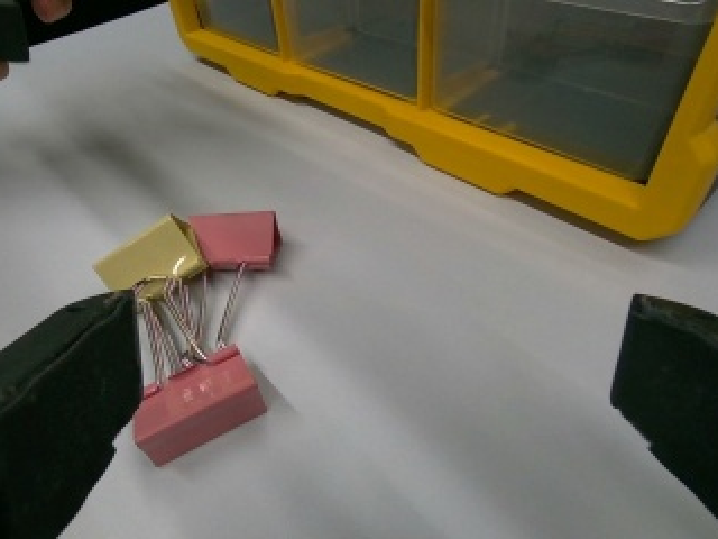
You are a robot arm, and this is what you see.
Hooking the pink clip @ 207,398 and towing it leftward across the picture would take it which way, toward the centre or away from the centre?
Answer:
away from the centre
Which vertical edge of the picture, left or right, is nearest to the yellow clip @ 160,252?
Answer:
left
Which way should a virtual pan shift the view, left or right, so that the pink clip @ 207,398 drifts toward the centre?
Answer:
left
